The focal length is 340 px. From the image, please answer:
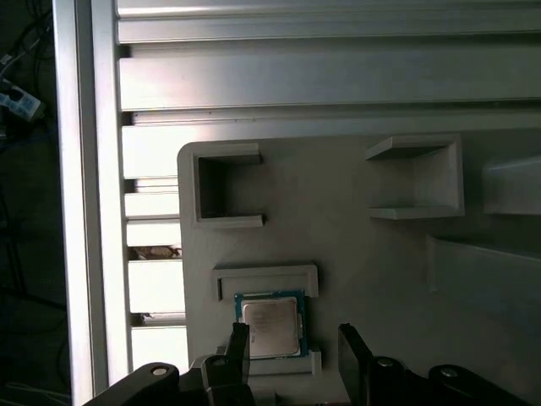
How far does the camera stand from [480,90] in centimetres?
19.8

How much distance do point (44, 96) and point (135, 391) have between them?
120.4 cm

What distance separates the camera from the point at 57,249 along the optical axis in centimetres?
102.8

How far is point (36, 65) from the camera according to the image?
1.015m

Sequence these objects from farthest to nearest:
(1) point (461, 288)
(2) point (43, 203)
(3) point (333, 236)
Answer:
(2) point (43, 203), (3) point (333, 236), (1) point (461, 288)

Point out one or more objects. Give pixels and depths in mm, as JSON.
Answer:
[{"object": "grey holder tray", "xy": [381, 278], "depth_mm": 192}]

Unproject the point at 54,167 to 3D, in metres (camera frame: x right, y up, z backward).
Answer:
(-0.667, 0.125, -1.022)

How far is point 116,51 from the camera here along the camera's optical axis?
19.6cm

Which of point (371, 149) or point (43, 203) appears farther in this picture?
point (43, 203)

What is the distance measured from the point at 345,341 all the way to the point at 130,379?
0.080m

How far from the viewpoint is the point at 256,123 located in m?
0.197

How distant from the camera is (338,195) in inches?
7.50

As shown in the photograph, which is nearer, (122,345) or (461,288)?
(461,288)

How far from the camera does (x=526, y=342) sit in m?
0.196

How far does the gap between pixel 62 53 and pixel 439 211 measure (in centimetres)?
22.3

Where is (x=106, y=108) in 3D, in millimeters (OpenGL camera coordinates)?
(-97, 58, -196)

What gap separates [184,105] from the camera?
197 mm

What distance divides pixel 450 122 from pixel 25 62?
1248 mm
